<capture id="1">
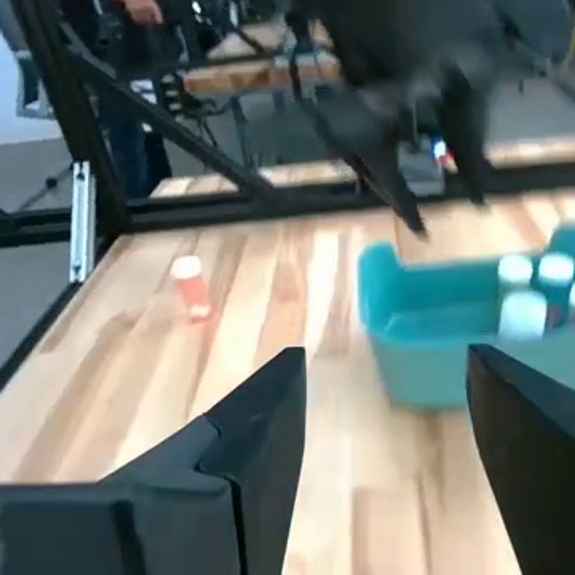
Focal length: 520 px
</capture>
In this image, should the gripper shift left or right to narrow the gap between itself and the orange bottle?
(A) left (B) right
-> (A) left
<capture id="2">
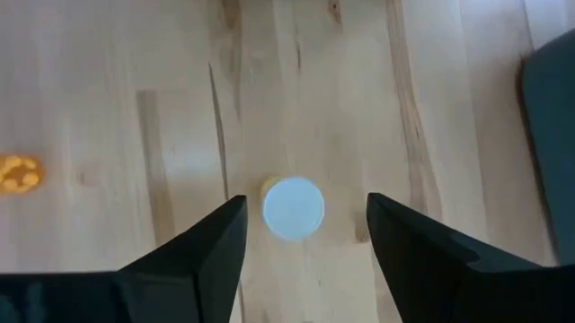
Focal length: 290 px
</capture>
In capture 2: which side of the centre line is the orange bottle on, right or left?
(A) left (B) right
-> (A) left
